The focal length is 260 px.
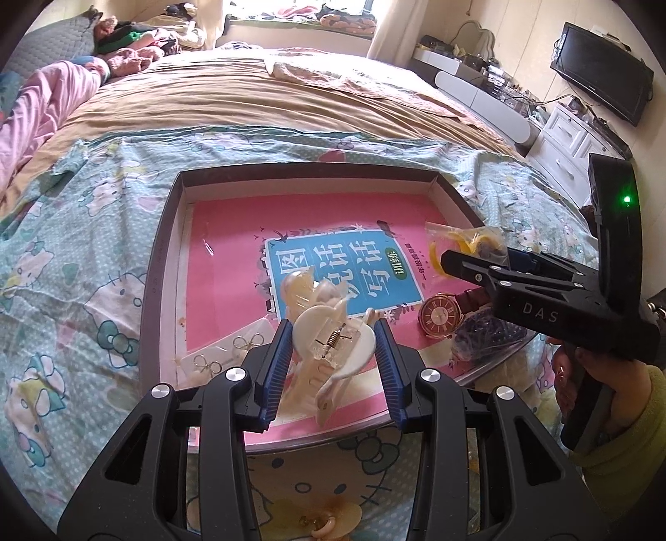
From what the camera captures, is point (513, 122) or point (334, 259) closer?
point (334, 259)

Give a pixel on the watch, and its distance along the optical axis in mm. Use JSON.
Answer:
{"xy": [440, 318], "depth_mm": 178}

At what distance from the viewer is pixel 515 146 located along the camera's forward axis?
116.4 centimetres

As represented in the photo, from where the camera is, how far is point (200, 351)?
0.429 feet

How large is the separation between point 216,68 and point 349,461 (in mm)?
1069

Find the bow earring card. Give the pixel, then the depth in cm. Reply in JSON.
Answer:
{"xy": [225, 354], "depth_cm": 13.4}

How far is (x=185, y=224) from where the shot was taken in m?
0.21

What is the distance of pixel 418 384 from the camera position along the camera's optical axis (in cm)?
7.1

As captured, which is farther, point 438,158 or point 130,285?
point 438,158

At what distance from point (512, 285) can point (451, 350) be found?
90 millimetres

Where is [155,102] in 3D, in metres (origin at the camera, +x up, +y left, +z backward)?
(0.386, 0.420, -0.405)

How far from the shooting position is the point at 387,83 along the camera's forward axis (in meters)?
0.75

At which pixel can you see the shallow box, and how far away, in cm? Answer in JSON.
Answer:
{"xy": [162, 266], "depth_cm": 15.5}

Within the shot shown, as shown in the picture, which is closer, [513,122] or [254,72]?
[254,72]

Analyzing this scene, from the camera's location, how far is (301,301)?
0.473 ft

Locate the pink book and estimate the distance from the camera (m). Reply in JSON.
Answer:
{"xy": [233, 266], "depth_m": 0.193}

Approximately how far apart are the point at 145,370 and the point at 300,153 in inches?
12.03

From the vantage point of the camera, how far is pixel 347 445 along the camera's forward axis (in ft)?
0.43

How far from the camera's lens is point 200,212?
22.1 cm

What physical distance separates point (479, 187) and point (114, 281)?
494 millimetres

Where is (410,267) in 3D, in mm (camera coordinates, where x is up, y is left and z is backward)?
(-1, -71, -226)
